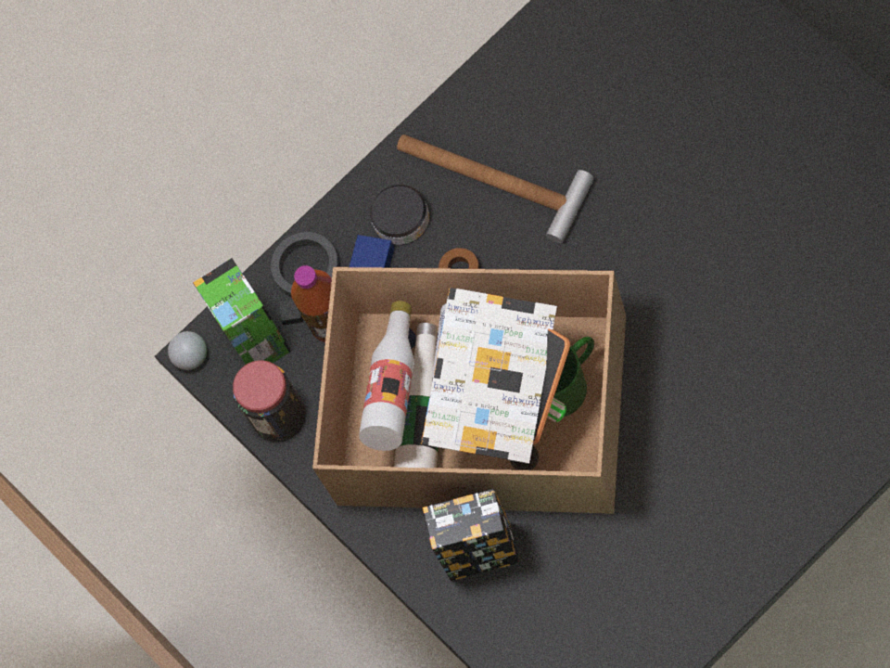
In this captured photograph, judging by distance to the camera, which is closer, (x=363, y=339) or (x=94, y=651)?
(x=363, y=339)

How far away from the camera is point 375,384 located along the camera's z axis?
3841mm

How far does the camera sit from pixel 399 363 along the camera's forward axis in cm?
386.1

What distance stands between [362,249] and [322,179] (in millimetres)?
1063

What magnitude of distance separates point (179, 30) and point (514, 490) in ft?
5.785

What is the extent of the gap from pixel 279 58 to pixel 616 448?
1.574 metres

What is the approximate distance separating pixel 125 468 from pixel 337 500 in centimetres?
111.3

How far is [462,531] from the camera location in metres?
3.737

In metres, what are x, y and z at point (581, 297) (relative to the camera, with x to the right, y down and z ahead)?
(0.195, -0.052, 3.914)

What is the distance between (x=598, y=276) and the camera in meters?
3.833

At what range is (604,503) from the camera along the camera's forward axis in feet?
12.584

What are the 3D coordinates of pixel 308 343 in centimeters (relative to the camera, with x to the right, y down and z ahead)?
(-20.1, 1.4, 404.7)

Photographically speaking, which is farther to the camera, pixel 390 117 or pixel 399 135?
pixel 390 117

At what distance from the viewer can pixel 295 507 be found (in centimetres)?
487.6

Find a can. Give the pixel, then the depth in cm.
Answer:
[400, 214], 405.9 cm

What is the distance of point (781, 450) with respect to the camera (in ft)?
12.701

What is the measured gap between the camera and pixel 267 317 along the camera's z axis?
12.842 feet

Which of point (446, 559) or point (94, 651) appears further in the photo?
point (94, 651)
